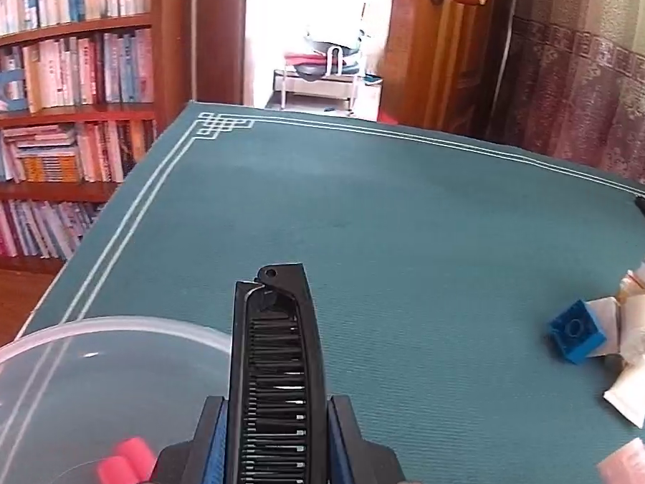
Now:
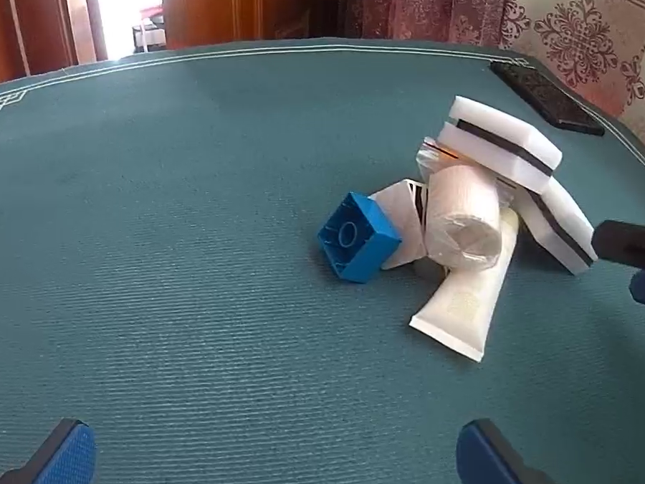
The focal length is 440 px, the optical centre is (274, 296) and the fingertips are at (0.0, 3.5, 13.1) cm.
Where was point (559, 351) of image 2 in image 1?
out of view
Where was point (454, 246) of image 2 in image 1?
[641, 349]
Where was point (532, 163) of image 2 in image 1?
out of view
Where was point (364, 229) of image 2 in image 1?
[589, 327]
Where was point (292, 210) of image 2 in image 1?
[520, 298]
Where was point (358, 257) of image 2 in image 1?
[582, 346]
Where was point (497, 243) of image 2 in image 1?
out of view
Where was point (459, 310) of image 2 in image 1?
[633, 393]
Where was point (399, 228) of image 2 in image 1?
[605, 330]
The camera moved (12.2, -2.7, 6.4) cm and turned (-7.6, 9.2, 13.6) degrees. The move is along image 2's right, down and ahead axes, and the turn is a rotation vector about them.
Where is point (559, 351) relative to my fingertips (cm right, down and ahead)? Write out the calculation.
Match in image 1: out of view, so can't triangulate
Depth ≈ 19.1 cm
Right of the camera ≈ 14.6 cm
Down from the camera ≈ 2.8 cm
Offset = (right, down, depth) − fingertips = (14.6, 2.8, 19.1) − (0.0, 3.5, 13.1) = (14.6, -0.7, 6.0) cm
Between the fingers? no
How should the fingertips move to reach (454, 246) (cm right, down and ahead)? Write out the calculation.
Match in image 1: (641, 349)
Lens distortion: too large to triangulate
Depth ≈ 18.8 cm
Right of the camera ≈ 8.2 cm
Down from the camera ≈ -2.3 cm
Offset = (right, down, depth) − fingertips = (8.2, -2.3, 18.8) − (0.0, 3.5, 13.1) = (8.2, -5.8, 5.7) cm
Between the fingers? no
